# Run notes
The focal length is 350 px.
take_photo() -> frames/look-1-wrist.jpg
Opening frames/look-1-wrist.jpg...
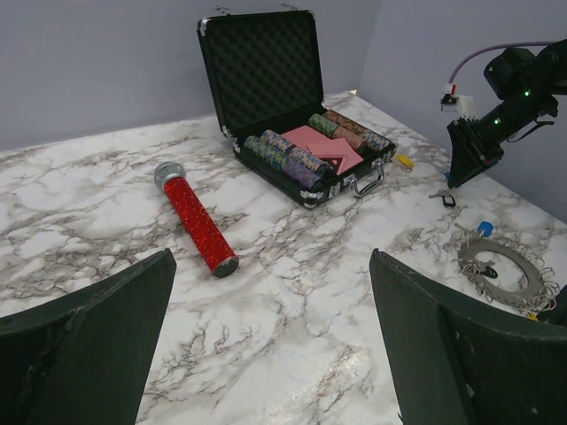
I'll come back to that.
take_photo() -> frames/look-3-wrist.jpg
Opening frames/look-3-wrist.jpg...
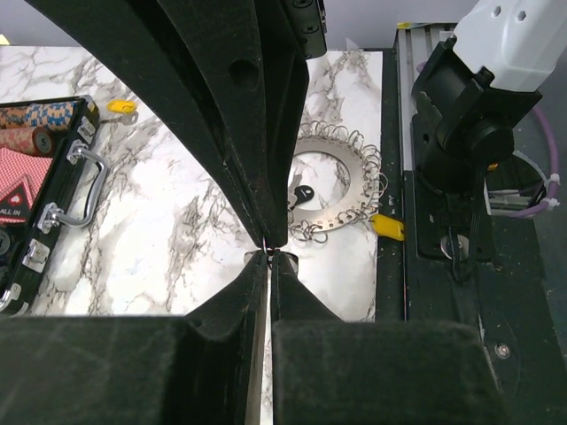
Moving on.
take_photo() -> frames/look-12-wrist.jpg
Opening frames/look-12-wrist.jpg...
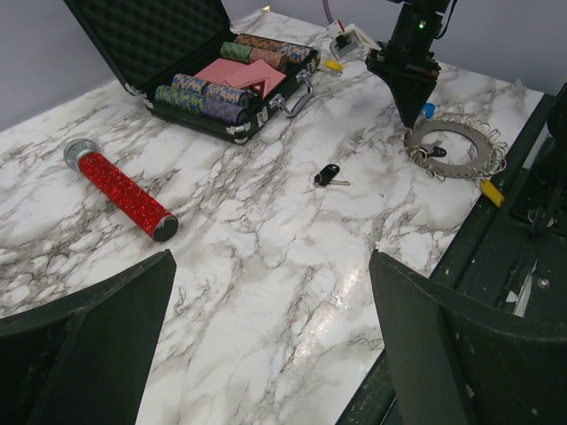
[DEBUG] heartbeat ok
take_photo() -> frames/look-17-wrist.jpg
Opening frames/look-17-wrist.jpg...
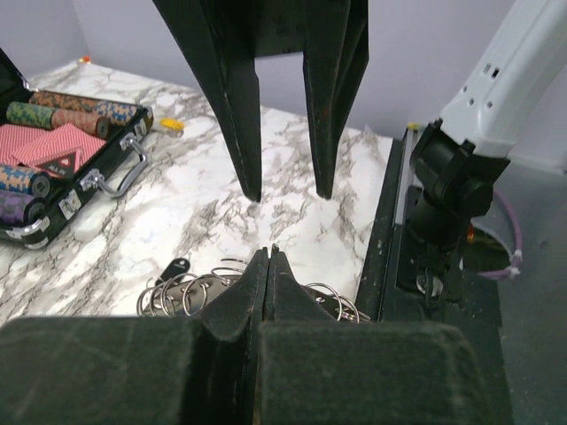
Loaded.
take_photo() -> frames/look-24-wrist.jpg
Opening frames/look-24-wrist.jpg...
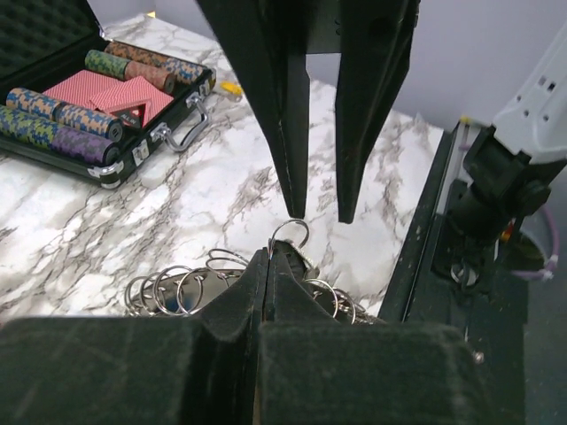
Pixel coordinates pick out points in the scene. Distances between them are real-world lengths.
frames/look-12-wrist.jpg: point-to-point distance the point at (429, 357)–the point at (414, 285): 22 mm
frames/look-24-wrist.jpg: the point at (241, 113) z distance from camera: 573 mm
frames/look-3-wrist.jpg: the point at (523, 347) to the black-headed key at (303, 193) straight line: 249 mm
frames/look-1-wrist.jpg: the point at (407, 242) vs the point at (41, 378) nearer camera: the point at (41, 378)
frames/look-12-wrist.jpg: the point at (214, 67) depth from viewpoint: 677 mm
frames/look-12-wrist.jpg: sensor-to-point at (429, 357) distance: 90 mm
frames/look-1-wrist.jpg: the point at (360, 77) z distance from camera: 1041 mm
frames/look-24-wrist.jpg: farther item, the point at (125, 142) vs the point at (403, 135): the point at (403, 135)
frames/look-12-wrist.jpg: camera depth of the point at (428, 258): 416 mm
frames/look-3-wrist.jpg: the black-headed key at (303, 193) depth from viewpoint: 393 mm
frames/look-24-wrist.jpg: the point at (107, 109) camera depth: 482 mm
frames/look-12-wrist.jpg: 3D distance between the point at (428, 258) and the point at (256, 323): 218 mm
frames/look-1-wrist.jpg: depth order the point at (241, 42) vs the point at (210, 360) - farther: the point at (241, 42)
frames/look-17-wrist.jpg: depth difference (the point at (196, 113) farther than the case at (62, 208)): 255 mm
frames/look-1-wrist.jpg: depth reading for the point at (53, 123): 628 mm
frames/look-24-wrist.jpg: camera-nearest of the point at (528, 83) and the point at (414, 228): the point at (528, 83)
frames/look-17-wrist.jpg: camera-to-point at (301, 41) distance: 170 mm
